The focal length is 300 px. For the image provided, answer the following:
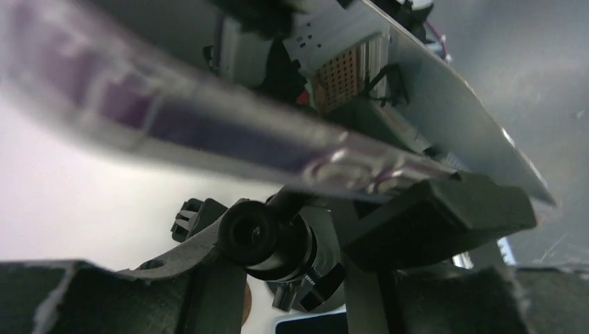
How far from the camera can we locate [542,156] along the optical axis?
0.449 meters

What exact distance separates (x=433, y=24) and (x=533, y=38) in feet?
0.559

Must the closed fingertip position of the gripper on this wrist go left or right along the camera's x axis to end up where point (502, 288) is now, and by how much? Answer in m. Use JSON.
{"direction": "right", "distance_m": 0.026}

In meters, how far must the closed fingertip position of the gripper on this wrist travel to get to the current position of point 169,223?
0.384

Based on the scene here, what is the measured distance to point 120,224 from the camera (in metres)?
0.477

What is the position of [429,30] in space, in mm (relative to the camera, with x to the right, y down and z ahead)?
(240, -253, 549)

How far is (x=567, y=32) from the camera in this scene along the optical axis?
52.2 cm

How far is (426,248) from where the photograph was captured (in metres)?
0.062

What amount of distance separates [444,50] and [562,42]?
0.197 m

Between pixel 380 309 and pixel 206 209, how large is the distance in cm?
32.8

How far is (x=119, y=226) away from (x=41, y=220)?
14.1 centimetres

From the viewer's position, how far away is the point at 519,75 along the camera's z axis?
50.0 cm

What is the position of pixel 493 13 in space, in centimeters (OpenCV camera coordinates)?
(36.0, -28.6, 55.1)

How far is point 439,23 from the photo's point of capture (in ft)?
1.818

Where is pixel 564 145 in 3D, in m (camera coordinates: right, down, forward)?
(0.402, -0.034, 0.451)

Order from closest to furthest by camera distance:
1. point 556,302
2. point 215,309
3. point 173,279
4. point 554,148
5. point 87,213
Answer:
1. point 556,302
2. point 173,279
3. point 215,309
4. point 554,148
5. point 87,213

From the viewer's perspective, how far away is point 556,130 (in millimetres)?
461

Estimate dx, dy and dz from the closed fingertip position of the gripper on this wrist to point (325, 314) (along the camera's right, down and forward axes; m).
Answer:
(0.037, 0.175, 0.247)

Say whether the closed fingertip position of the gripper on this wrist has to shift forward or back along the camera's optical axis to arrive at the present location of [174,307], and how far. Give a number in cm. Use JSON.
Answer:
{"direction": "back", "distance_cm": 9.5}

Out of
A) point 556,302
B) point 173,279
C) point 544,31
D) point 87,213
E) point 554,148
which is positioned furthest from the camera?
point 544,31

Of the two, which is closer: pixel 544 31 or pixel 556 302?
pixel 556 302

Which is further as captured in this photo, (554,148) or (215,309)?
(554,148)

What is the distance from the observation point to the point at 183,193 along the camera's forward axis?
48.5 centimetres

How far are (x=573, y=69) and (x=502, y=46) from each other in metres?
0.113

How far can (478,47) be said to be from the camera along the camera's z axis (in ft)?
1.731

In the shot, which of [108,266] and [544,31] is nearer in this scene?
[108,266]

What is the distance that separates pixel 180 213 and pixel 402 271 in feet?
1.381
